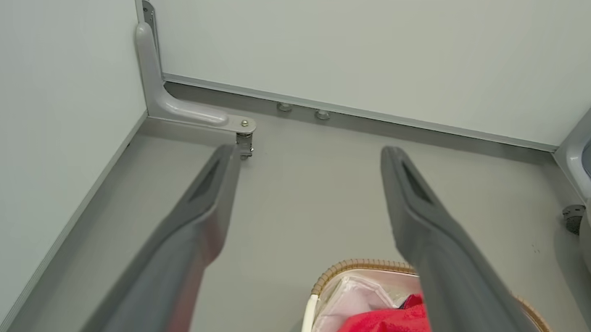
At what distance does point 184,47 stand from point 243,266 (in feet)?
1.487

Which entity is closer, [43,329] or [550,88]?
[43,329]

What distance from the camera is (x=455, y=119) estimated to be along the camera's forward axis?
78.8 centimetres

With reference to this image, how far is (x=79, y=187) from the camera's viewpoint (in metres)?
0.507

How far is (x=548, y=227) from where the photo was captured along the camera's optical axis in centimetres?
74.0

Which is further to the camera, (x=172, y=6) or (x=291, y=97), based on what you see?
(x=291, y=97)

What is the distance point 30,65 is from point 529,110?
884 mm

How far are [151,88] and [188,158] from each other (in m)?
0.158

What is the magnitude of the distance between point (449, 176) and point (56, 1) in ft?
2.547

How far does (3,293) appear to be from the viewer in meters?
0.396

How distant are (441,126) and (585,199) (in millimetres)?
334

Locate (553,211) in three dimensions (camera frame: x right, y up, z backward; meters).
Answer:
(0.572, -0.100, -0.772)

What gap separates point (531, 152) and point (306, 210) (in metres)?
0.651

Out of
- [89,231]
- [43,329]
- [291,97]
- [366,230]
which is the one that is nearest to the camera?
[43,329]

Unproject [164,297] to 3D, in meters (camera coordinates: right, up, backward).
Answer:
(-0.024, -0.025, -0.069)

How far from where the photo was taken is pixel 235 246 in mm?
605

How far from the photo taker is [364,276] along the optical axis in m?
0.455

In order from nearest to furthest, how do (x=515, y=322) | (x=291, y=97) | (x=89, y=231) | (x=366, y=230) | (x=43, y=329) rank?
(x=515, y=322) → (x=43, y=329) → (x=89, y=231) → (x=366, y=230) → (x=291, y=97)

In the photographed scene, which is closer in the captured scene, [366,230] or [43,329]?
[43,329]

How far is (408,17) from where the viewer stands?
63.3 cm

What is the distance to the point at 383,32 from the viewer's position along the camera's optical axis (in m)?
0.658

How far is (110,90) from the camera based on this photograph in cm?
53.2

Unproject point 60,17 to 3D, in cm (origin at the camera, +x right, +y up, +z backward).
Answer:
(-26.3, 16.7, -38.2)
